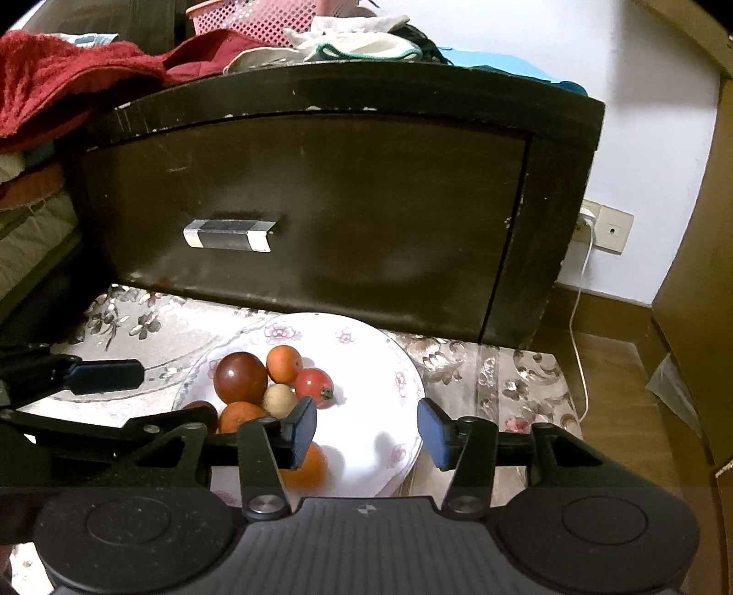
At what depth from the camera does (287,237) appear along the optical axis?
10.47 inches

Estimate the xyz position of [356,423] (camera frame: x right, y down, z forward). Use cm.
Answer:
(-0.9, 7.1, 23.3)

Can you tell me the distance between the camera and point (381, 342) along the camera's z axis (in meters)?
0.257

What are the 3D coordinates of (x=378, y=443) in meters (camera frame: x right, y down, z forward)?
(0.006, 0.080, 0.216)

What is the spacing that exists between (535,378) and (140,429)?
27.8 centimetres

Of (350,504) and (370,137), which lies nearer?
(350,504)

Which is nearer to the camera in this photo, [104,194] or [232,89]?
[232,89]

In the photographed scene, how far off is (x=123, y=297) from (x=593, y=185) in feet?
2.532

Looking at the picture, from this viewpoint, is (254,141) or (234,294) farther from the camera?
(234,294)

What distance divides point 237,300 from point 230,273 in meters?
0.034

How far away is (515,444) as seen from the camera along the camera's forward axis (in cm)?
8.4

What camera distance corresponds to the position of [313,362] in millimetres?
272

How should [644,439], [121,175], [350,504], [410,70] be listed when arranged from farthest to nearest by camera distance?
[644,439] → [121,175] → [410,70] → [350,504]

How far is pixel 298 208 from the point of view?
0.807 feet

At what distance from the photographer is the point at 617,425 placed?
495 millimetres

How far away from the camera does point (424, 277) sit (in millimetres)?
261

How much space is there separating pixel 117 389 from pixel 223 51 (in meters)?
0.446

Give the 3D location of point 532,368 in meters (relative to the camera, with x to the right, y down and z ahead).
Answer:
(0.141, 0.040, 0.267)

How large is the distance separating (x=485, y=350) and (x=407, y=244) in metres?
0.114

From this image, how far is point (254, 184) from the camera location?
0.238 metres

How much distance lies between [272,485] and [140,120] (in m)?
0.312

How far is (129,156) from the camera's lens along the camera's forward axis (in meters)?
0.236

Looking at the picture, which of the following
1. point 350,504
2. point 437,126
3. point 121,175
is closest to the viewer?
point 350,504
